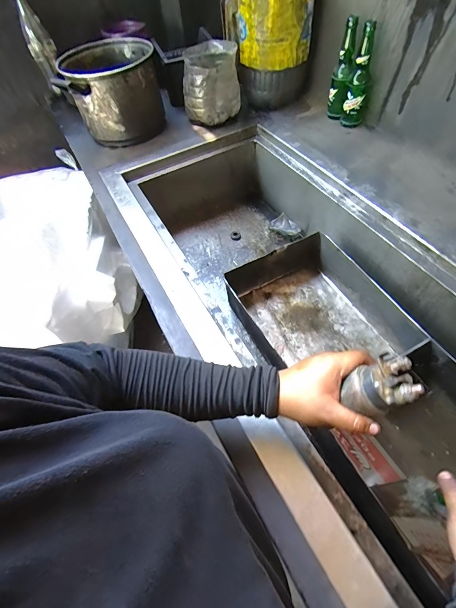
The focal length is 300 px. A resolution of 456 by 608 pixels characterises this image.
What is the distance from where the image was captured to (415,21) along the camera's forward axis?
0.63 meters

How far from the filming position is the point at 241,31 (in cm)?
79.7

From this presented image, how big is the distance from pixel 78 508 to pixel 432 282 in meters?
0.67

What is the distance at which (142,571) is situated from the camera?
159mm

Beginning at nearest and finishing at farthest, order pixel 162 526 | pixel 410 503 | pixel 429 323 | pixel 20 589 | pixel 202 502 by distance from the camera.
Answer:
pixel 20 589 → pixel 162 526 → pixel 202 502 → pixel 410 503 → pixel 429 323

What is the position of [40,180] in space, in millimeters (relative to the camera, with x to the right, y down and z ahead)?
(-715, -472, 1143)

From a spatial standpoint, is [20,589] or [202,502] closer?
[20,589]

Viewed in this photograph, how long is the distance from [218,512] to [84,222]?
3.660 feet

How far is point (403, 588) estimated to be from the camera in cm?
35.3

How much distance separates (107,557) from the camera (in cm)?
15.4

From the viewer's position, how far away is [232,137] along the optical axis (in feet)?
2.94

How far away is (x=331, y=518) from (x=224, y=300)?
53.0 cm

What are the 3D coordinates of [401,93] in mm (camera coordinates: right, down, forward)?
(414, -504, 719)

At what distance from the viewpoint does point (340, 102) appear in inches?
32.18

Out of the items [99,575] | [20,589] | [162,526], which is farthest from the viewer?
[162,526]

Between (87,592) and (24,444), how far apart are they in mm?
77

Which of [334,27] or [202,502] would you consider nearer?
[202,502]

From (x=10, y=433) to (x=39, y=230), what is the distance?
3.581 ft

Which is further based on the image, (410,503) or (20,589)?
(410,503)

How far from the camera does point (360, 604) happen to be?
331 mm

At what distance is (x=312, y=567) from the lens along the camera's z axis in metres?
0.35

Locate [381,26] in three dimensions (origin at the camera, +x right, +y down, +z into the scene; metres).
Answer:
(0.349, -0.634, 0.683)

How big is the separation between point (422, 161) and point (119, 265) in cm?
106.8
